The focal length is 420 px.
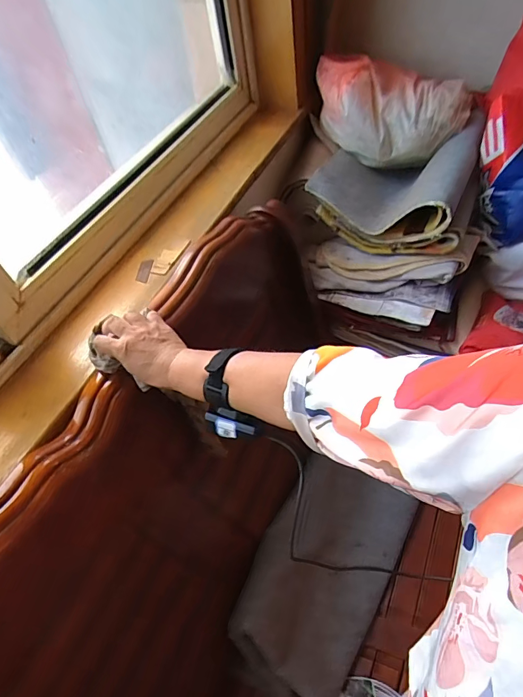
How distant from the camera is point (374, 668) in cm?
70.8

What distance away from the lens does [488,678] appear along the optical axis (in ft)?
0.684

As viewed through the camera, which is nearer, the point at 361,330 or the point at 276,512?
the point at 276,512

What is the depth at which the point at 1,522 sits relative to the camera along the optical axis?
1.488 feet

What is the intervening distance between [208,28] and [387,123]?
0.411 meters

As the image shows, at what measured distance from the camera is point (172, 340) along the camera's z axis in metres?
0.550

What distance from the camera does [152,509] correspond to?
25.21 inches

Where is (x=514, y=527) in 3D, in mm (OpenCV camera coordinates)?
(148, 105, 215)

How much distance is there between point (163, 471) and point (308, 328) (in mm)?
492

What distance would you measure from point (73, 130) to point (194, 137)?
2.812ft

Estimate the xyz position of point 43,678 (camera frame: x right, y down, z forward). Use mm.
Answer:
(-274, 418, 486)

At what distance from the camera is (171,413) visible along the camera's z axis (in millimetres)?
636

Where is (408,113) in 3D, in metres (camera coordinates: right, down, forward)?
(0.329, -0.488, 1.003)

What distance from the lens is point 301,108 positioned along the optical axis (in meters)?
1.066

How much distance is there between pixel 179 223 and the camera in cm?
84.4

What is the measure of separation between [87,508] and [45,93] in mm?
1438

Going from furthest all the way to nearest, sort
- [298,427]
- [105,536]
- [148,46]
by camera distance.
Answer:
[148,46]
[105,536]
[298,427]

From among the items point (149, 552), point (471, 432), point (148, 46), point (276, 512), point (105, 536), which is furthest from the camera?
point (148, 46)

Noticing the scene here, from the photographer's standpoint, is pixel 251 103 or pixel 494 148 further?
pixel 251 103

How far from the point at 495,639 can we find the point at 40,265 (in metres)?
0.705

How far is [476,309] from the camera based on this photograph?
3.566ft

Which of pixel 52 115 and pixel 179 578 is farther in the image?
pixel 52 115

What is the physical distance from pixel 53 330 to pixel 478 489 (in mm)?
619
